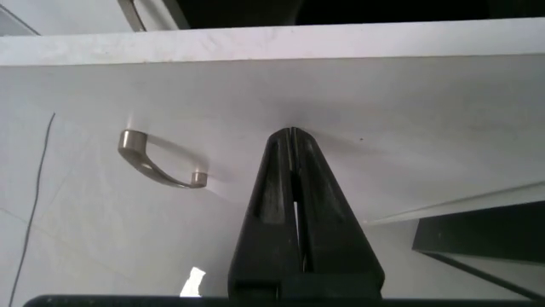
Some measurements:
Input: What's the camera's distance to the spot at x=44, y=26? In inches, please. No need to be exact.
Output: 23 inches.
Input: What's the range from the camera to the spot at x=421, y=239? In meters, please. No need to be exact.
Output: 0.81 meters.
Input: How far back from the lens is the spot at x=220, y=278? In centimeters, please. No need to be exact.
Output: 89 centimeters.
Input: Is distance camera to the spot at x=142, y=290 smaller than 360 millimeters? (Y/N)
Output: N.
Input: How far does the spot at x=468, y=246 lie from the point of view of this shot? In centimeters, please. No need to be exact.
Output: 58 centimeters.
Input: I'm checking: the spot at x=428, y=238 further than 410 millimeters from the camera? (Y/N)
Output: Y.
